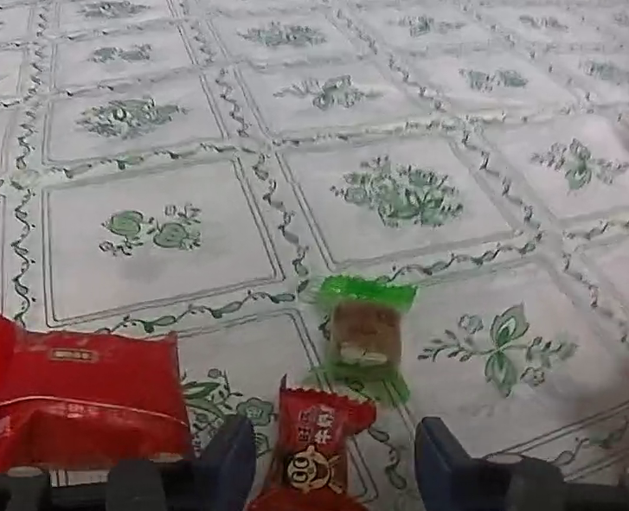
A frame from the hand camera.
What distance separates the point at [329, 222] from the camera (mm)? Reply in plain English.

About 249 millimeters.

What distance separates the point at [97, 199] from the camera (mm)? Reply in plain English.

About 253 millimeters.

What distance separates the point at [314, 160] from the camera (mm)? Reply in plain English.

About 280 millimeters.

What distance separates the point at [288, 258] from the camera (mm)? Reply in plain English.

About 233 millimeters.

What distance separates the point at [589, 499] from the camera (mm)? Reply in plain English.

About 85 millimeters.

